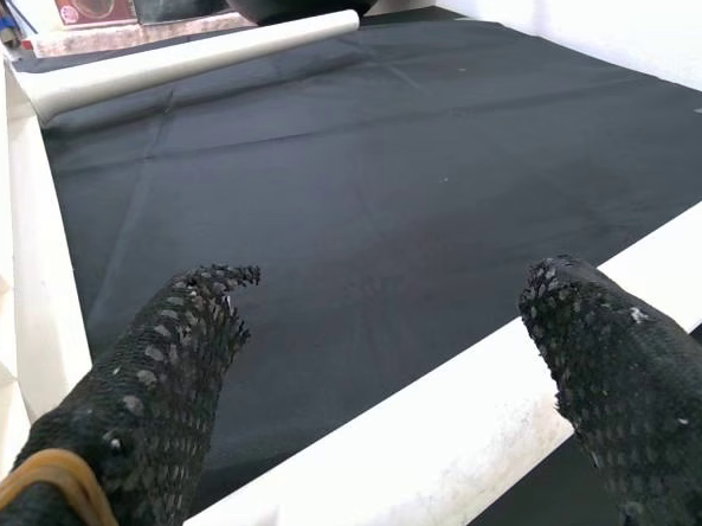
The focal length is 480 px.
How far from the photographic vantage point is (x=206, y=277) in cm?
9.0

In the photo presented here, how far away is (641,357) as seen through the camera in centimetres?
6.9

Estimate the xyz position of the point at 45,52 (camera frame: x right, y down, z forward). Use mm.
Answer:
(-745, -512, 1145)

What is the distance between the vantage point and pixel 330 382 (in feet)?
0.65

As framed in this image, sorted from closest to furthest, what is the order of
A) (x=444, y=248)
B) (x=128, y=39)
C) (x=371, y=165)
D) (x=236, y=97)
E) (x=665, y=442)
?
(x=665, y=442) → (x=444, y=248) → (x=371, y=165) → (x=236, y=97) → (x=128, y=39)

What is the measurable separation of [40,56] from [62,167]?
98.9cm

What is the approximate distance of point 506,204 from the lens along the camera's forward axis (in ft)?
1.02

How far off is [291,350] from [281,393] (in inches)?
0.94

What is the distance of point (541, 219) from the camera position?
293 millimetres

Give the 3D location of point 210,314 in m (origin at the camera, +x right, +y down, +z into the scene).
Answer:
(-0.025, 0.009, 0.085)

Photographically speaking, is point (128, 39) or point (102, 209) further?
point (128, 39)

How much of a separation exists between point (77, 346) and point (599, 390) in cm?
21.3

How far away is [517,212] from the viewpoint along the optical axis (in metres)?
0.30

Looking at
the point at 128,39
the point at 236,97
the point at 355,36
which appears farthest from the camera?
the point at 128,39

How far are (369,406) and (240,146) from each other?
29.9 centimetres

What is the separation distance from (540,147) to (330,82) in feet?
0.93

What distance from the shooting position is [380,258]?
10.48 inches

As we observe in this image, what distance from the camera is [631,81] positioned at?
20.00 inches

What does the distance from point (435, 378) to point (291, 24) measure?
612 mm

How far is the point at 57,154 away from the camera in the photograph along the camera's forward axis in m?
0.42

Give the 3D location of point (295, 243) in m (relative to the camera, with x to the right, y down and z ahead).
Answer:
(-0.033, -0.012, 0.283)

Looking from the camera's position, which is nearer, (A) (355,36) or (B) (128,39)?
(A) (355,36)
